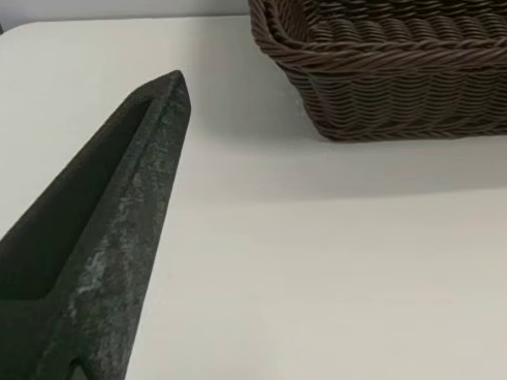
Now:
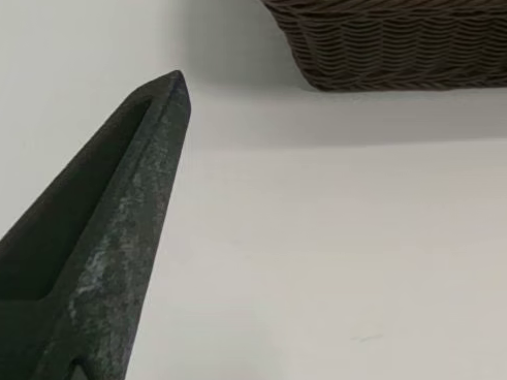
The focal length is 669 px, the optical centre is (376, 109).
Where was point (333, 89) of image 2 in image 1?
[344, 139]
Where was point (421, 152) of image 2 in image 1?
[432, 202]
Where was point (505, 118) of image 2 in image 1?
out of view
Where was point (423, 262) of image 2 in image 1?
[435, 317]
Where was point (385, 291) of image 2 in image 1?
[397, 347]
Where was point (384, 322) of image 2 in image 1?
[397, 379]
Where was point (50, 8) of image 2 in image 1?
[66, 60]
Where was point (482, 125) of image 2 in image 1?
[491, 174]
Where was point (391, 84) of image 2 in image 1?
[401, 133]
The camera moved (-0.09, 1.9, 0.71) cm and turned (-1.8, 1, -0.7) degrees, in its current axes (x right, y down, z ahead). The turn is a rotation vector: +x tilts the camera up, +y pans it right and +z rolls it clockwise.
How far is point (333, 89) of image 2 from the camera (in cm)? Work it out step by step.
In image 1: (344, 139)
Lens distortion: small
With the camera's turn undone = (344, 139) rotated by (1.8, -1, 0.7) degrees = (332, 118)
Parallax in y = 118 - 89 = 29 px
Pixels from centre = 118 - 109 = 9 px
Depth = (focal length * move down - pixels from centre * move ahead) / parallax = (669 * 1.9 - 9 * 0.71) / 29 = (1271.1 - 6.39) / 29 = 1264.71 / 29 = 43.6 cm
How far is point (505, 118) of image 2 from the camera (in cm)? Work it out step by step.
In image 1: out of view, so can't triangulate
Estimated depth: about 43.1 cm
